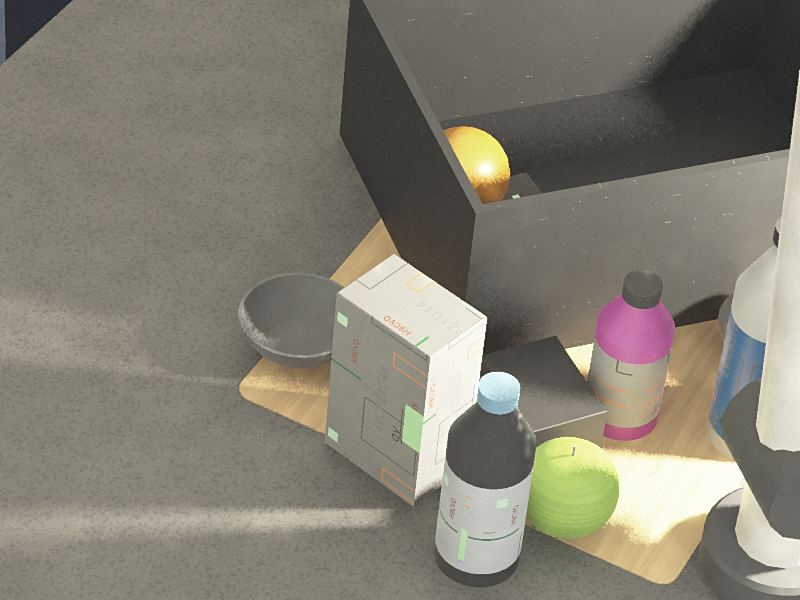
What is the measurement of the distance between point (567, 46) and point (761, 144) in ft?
0.630

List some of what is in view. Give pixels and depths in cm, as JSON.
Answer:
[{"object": "box", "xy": [401, 375], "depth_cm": 224.3}]

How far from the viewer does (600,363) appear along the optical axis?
2346mm

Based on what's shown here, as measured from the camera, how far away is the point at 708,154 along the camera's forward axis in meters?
2.641

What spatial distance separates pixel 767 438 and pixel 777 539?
96mm

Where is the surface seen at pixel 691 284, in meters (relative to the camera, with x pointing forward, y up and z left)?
(2.454, 0.013, -0.236)

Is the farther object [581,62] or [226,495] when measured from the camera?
[581,62]

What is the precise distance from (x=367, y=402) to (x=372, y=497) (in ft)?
0.266

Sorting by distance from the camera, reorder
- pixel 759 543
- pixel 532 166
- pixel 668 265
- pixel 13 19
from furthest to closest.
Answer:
pixel 13 19, pixel 532 166, pixel 668 265, pixel 759 543

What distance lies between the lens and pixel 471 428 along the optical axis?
217.9 centimetres

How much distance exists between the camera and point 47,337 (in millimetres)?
2425

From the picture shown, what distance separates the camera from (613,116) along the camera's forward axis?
2669mm

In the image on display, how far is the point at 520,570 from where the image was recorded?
7.486 ft

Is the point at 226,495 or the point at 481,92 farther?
the point at 481,92

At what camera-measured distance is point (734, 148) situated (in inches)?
104.32

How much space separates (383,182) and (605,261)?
0.754 feet

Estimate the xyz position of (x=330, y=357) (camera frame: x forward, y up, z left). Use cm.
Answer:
(239.0, -4.5, 5.5)

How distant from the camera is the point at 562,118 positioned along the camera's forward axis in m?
2.662
